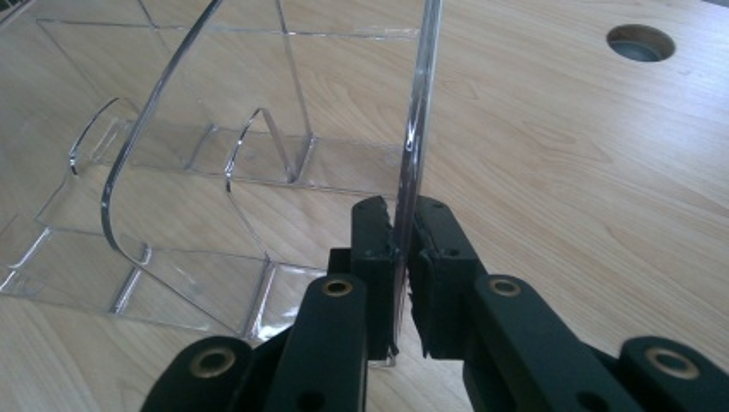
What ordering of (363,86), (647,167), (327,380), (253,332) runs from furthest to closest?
(363,86)
(647,167)
(253,332)
(327,380)

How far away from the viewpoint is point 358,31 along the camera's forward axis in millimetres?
334

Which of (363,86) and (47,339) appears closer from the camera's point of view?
(47,339)

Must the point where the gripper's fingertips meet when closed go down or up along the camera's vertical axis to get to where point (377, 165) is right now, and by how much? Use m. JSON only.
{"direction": "up", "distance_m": 0.033}

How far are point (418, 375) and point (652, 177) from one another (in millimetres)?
192

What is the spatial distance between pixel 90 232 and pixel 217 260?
96 millimetres

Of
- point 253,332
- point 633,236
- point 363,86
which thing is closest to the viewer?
point 253,332

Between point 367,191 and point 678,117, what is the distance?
0.223 metres

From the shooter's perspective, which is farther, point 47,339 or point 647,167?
point 647,167

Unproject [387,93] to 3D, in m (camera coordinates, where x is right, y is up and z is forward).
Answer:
(0.018, 0.087, 0.289)

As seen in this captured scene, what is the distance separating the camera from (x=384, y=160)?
254 mm

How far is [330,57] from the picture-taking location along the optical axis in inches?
12.47

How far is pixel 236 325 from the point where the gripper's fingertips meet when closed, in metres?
0.121

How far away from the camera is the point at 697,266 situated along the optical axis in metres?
0.202

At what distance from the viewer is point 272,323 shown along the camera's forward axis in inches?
7.57

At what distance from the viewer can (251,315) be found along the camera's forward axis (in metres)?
0.194

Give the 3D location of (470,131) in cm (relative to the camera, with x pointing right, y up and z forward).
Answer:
(7.5, 5.2, 26.3)

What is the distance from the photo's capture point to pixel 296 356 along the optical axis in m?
0.055

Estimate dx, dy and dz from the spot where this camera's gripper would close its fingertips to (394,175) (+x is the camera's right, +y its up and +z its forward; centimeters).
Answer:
(1.1, 2.6, 13.4)

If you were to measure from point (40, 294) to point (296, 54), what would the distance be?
0.820 feet

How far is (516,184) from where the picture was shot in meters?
0.238

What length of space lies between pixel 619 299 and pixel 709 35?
25.8 centimetres

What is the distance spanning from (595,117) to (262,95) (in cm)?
24.3

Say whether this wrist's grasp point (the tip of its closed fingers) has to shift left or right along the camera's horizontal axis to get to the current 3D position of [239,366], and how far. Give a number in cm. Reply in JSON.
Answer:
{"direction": "left", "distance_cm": 2.7}

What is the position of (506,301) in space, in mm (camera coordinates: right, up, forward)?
(26, -17, 67)

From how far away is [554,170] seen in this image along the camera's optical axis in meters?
0.241

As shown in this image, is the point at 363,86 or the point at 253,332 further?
the point at 363,86
